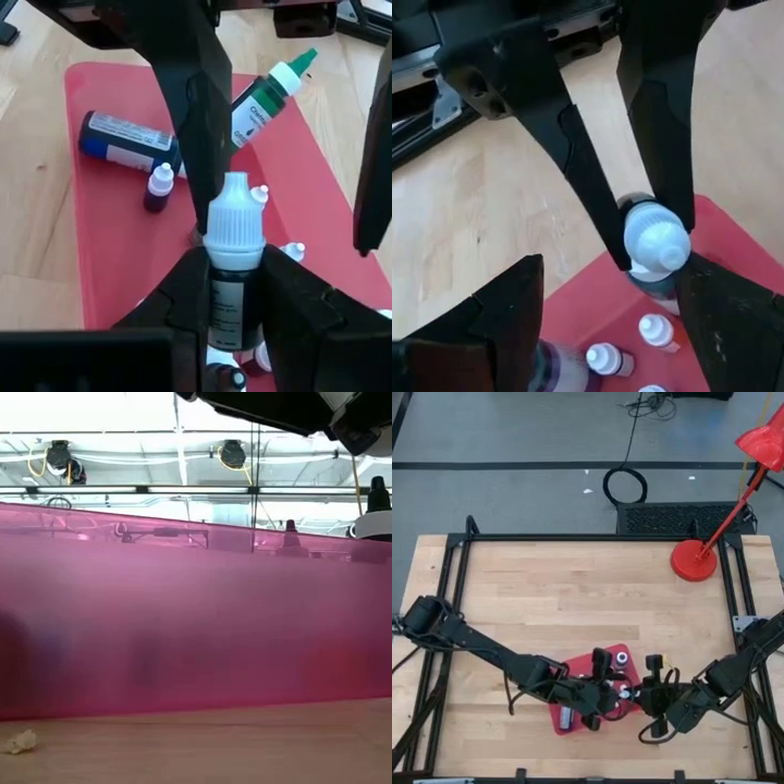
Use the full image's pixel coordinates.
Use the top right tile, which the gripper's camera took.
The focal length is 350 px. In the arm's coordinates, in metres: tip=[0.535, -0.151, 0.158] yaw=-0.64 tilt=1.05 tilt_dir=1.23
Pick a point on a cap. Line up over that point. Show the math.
Cap: at (659, 242)
Where the gripper would land: (606, 260)
Gap right in the picture ≈ 0.020 m
Gap up in the picture ≈ -0.005 m (measured in the arm's xy plane; from this camera angle, the point appears above the landing spot)
Picture right, in the arm's axes = (cos(yaw), sin(yaw)) = (cos(-0.64), sin(-0.64)) = (0.802, -0.597)
Picture up, in the arm's axes = (-sin(yaw), cos(yaw)) = (0.597, 0.802)
Move = gap right × picture right + gap up × picture up = 0.020 × (0.802, -0.597) + (-0.005) × (0.597, 0.802) = (0.013, -0.016) m
New position = tip + move = (0.535, -0.151) + (0.013, -0.016) = (0.548, -0.167) m
Length of the move = √(0.013² + (-0.016)²) = 0.021 m
Lined up before moving (within 0.02 m)? 0.021 ≥ 0.02, so no
